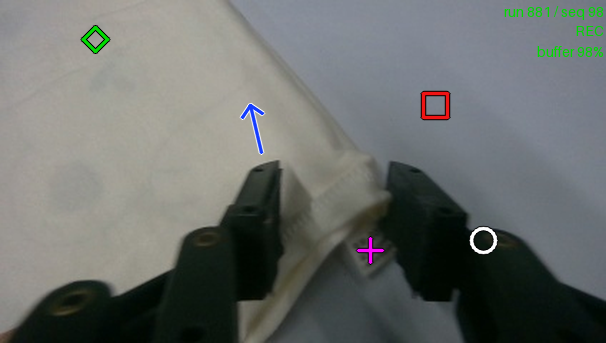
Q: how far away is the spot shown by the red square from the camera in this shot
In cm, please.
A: around 12.2 centimetres
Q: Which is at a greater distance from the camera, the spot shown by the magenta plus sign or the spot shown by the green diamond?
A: the spot shown by the green diamond
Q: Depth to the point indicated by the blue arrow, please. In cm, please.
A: around 12.9 centimetres
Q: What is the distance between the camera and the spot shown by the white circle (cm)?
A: around 6.7 centimetres
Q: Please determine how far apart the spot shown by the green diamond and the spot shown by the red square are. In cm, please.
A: around 16.3 centimetres
